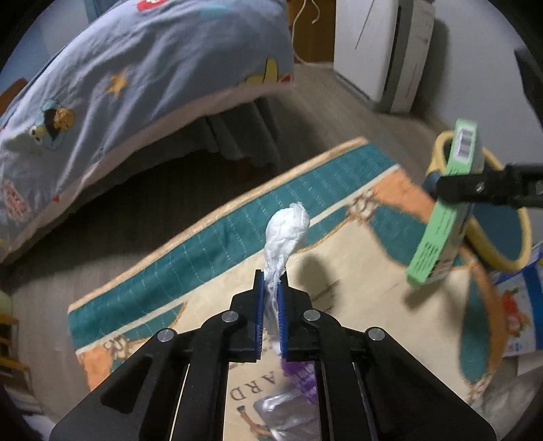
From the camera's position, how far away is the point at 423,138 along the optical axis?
61.3 centimetres

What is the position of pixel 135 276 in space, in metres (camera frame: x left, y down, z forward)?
(0.148, 0.057, 0.187)

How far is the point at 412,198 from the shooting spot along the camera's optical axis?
0.21 metres

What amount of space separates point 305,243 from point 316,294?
52mm

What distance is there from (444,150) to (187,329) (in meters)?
0.40

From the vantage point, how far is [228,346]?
2.39 inches

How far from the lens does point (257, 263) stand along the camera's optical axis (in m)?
0.20

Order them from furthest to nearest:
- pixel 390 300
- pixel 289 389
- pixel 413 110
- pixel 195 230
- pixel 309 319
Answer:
1. pixel 413 110
2. pixel 195 230
3. pixel 390 300
4. pixel 289 389
5. pixel 309 319

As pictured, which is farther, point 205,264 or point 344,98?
point 344,98

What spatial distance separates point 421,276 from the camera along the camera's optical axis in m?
0.12

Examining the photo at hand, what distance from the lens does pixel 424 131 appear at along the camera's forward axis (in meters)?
0.64

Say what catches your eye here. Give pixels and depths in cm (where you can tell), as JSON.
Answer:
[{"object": "translucent purple plastic bottle", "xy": [299, 377], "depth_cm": 14.4}, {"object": "crumpled white tissue", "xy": [287, 227]}, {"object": "shiny silver foil blister pack", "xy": [288, 414]}]

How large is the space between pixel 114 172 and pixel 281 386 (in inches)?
19.50

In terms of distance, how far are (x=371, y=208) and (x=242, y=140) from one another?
289 mm

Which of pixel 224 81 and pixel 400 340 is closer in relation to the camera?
pixel 400 340

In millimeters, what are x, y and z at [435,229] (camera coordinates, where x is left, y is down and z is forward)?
(-116, 4, 115)

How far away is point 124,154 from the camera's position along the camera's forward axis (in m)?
0.29

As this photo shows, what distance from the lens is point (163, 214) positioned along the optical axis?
51.6 cm
